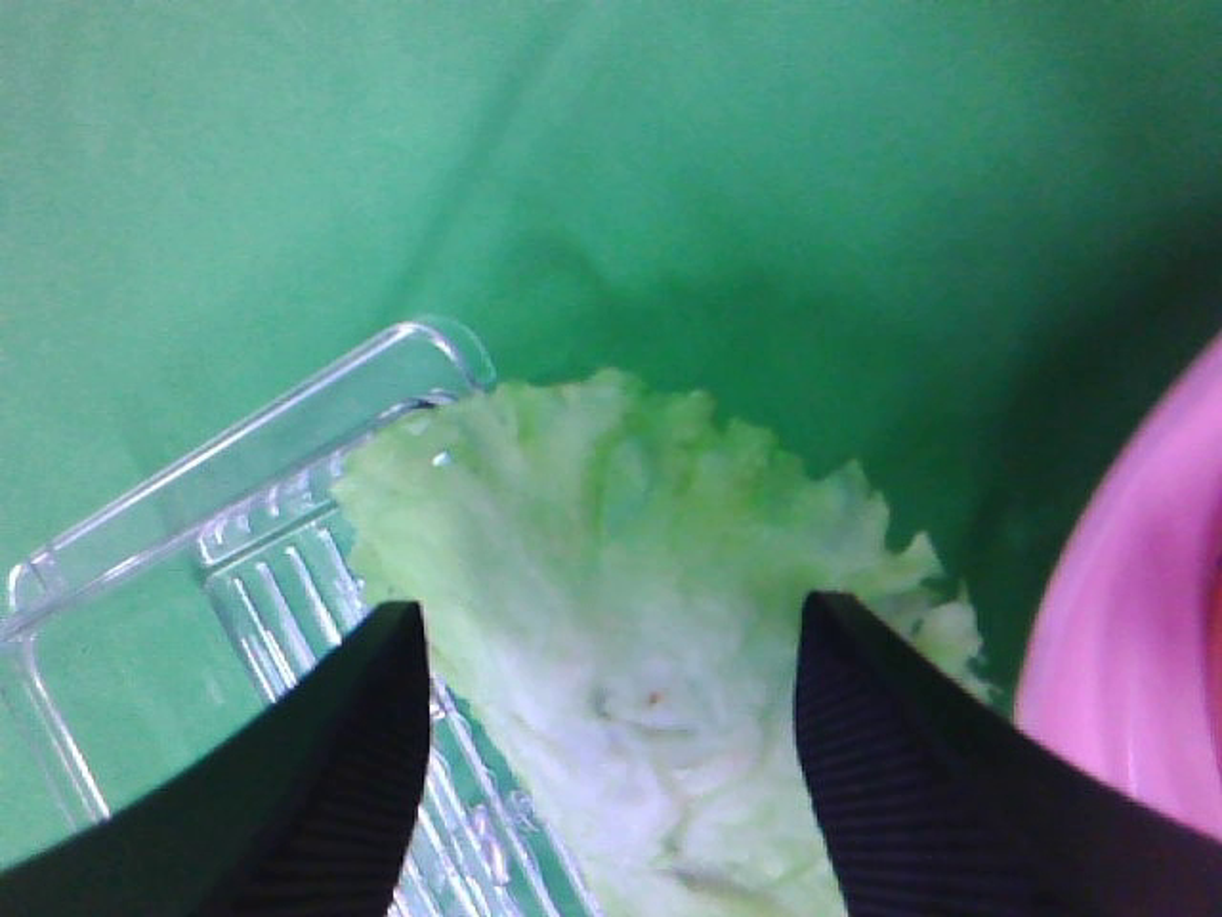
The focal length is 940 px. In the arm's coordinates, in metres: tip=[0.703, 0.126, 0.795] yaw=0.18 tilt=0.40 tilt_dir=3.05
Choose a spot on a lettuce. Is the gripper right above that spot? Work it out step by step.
Lettuce: pixel (650, 633)
Where the gripper would land: (632, 631)
Offset right in the image ≈ 0.002 m
Offset up in the image ≈ 0.001 m
Image right, in the arm's axes = (cos(yaw), sin(yaw)) = (cos(0.18), sin(0.18)) = (0.984, 0.179)
Image up, in the arm's axes = (-sin(yaw), cos(yaw)) = (-0.179, 0.984)
Move = offset right × image right + offset up × image up = 0.002 × (0.984, 0.179) + 0.001 × (-0.179, 0.984) = (0.002, 0.001) m
Target = tip + move = (0.703, 0.126) + (0.002, 0.001) = (0.705, 0.127) m
Length of the move = √(0.002² + 0.001²) = 0.002 m
Lined up (within 0.02 m)? 0.002 < 0.02, so yes
